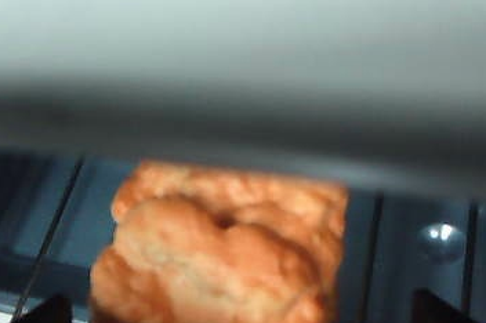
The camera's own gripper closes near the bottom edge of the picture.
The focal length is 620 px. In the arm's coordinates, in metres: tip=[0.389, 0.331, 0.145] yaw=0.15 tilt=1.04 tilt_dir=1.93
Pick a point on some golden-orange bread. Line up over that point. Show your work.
Golden-orange bread: at (176, 268)
Spot straight below the gripper: (245, 313)
Offset right in the picture ~ -0.008 m
Offset up in the picture ~ 0.002 m
Picture right, in the arm's axes = (cos(yaw), sin(yaw)) = (cos(0.15), sin(0.15)) = (0.989, 0.149)
Picture up, in the arm's axes = (-sin(yaw), cos(yaw)) = (-0.149, 0.989)
Move = offset right * picture right + offset up * picture up = -0.008 * (0.989, 0.149) + 0.002 * (-0.149, 0.989) = (-0.008, 0.001) m
New position = tip + move = (0.389, 0.331) + (-0.008, 0.001) = (0.381, 0.332) m
Distance to move = sqrt((-0.008)**2 + 0.001**2) = 0.008 m
Lined up before the move (within 0.02 m)? 0.008 < 0.02, so yes
